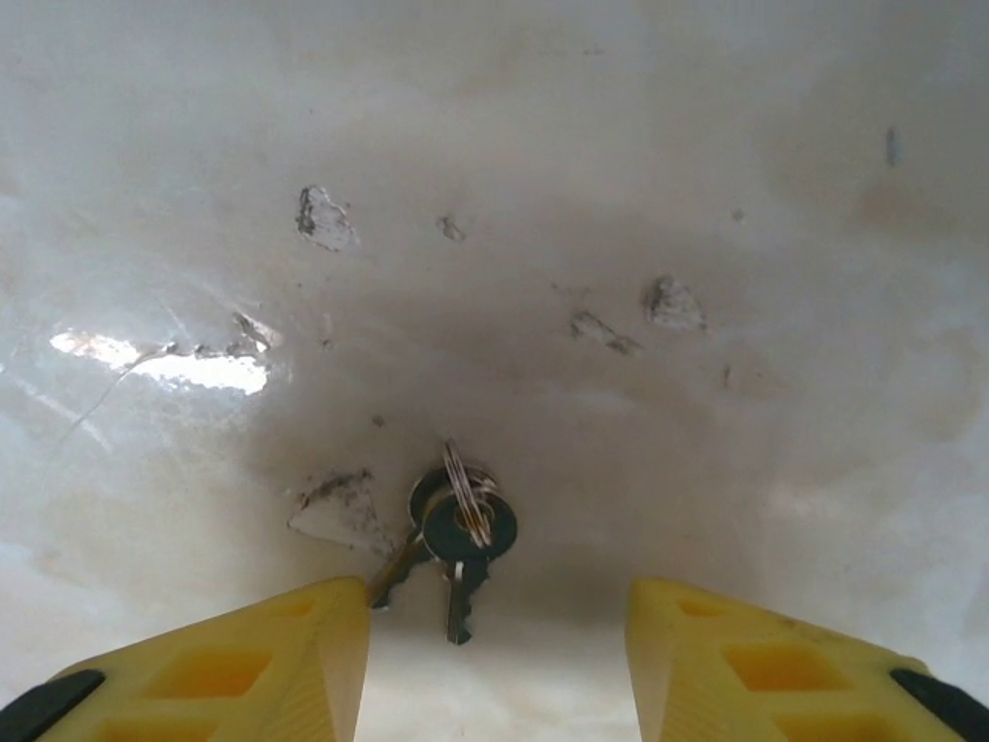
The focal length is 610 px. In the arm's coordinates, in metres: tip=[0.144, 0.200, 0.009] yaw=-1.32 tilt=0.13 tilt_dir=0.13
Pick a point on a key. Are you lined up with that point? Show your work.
Key: pixel (448, 540)
Spot straight below the gripper: (498, 593)
Error right in the picture ≈ -0.007 m
Error up in the picture ≈ 0.013 m
Picture right, in the arm's axes = (cos(yaw), sin(yaw)) = (cos(-1.32), sin(-1.32)) = (0.248, -0.969)
Picture up, in the arm's axes = (-sin(yaw), cos(yaw)) = (0.969, 0.248)
Move = error right × picture right + error up × picture up = -0.007 × (0.248, -0.969) + 0.013 × (0.969, 0.248) = (0.011, 0.010) m
Goal = tip + move = (0.144, 0.200) + (0.011, 0.010) = (0.155, 0.210) m
Length of the move = √(0.011² + 0.010²) = 0.015 m
Lined up (within 0.02 m)? 0.015 < 0.02, so yes
